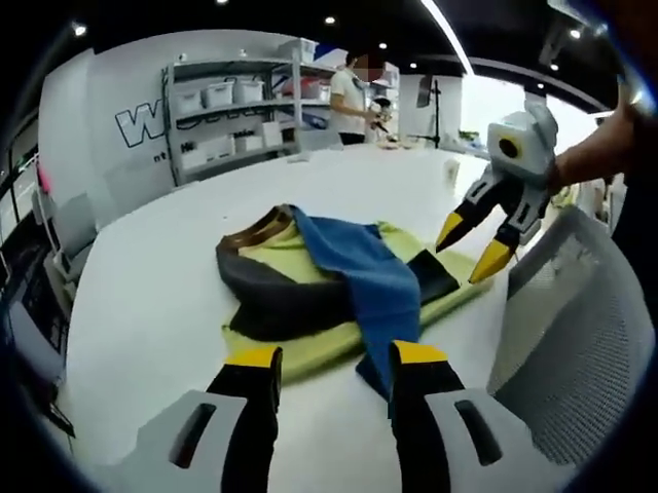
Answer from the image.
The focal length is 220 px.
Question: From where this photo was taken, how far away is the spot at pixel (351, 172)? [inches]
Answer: 33.1 inches or so.

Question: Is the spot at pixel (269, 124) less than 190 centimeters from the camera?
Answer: No.

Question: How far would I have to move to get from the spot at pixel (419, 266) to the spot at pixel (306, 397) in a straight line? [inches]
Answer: 9.0 inches or so.

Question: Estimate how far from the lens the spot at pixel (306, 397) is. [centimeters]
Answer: It's about 16.2 centimeters away.

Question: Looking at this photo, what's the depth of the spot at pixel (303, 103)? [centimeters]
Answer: Close to 252.4 centimeters.

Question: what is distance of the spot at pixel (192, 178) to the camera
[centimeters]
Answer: 219.1 centimeters, roughly.

